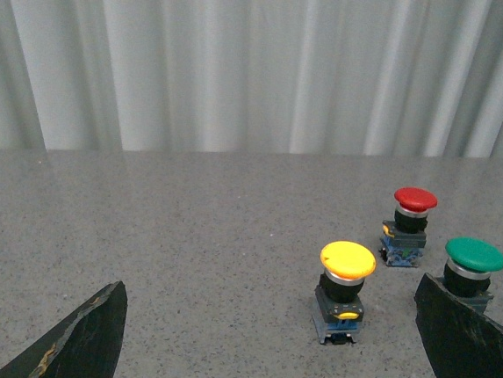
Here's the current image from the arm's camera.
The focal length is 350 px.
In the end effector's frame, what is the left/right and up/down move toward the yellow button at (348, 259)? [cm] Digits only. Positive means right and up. 7.3, -8.2
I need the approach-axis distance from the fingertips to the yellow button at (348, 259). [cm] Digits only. 12.3
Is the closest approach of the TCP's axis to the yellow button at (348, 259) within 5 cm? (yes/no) no
